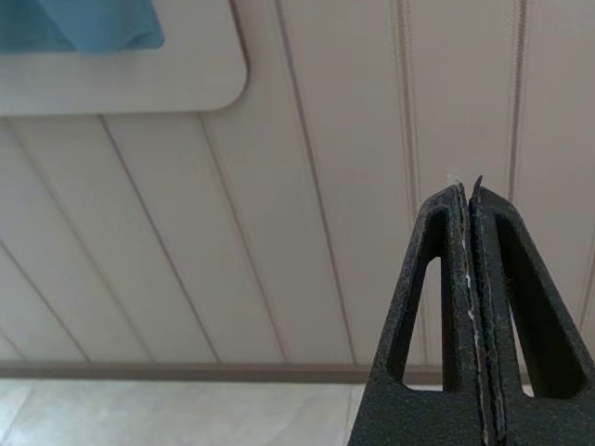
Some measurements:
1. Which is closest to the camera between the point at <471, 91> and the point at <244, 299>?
the point at <471, 91>
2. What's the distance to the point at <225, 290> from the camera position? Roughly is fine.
0.91 metres
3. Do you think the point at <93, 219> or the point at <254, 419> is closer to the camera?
the point at <93, 219>
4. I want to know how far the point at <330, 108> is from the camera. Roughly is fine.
0.66 metres
